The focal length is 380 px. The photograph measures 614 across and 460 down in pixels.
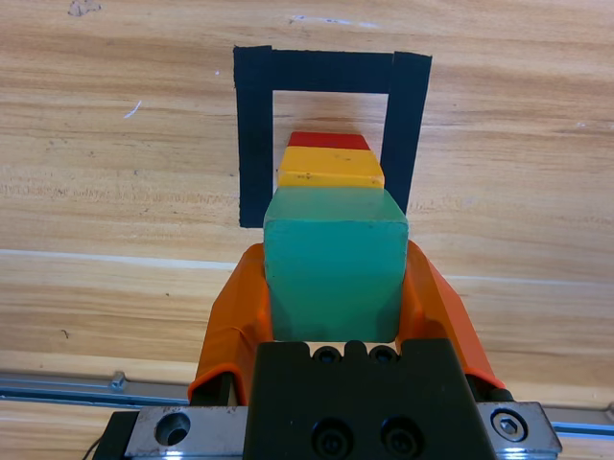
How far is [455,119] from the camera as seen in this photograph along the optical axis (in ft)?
0.675

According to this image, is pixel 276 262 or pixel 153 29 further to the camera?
pixel 153 29

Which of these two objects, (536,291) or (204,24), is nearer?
(204,24)

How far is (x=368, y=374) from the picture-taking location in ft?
0.245

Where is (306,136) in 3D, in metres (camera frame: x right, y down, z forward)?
(0.000, -0.051, 0.198)

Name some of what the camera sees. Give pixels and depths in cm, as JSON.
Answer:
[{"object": "yellow cube", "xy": [331, 166], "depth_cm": 14.9}, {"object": "black tape rectangular block", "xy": [254, 144], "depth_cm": 21.7}, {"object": "red cube", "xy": [328, 141], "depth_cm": 18.9}, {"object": "green cube", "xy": [335, 273], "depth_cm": 11.4}]

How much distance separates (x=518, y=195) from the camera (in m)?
0.223

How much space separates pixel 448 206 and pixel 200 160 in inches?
5.92

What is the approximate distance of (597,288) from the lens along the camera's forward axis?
248 millimetres

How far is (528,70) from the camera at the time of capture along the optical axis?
0.635 feet

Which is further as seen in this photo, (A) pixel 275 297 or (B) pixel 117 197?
(B) pixel 117 197

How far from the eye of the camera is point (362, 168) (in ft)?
0.482

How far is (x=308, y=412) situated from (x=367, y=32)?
184 millimetres

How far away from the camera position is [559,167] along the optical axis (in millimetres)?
215

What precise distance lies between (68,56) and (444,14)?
19.7 centimetres

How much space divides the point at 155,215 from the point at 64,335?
135mm

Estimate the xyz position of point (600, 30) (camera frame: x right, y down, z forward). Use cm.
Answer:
(14.5, -10.0, 18.5)

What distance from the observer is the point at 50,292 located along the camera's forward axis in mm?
269
